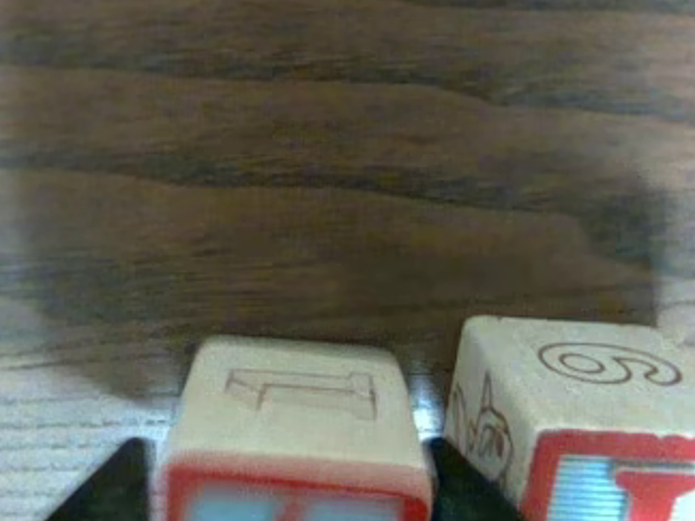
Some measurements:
Input: To aim straight at the block at pixel x=638, y=457, how far up or down in the tool frame should the gripper travel? Give it in inches.
Output: Up by 0.7 inches.
Input: Checking: how far is the block at pixel x=638, y=457 from my camera right now?
A. 2.9 inches
B. 4.9 inches
Output: A. 2.9 inches
Input: which way to nudge the arm for the block at pixel x=638, y=457, left or right
A. right
B. left
Output: A. right
